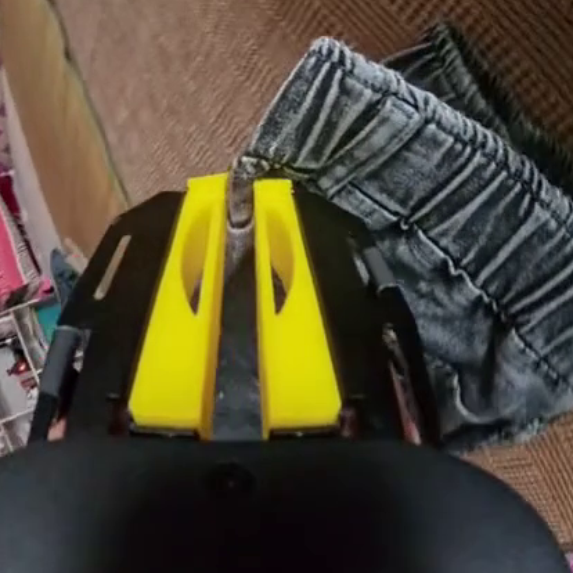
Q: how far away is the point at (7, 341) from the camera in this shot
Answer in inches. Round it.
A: about 102 in
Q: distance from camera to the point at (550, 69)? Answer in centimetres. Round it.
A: about 18 cm
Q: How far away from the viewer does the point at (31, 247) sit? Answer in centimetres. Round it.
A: about 249 cm
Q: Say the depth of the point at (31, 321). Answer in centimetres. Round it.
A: about 269 cm
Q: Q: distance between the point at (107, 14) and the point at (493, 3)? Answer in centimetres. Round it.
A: about 62 cm
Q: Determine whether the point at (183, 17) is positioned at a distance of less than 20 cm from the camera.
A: no
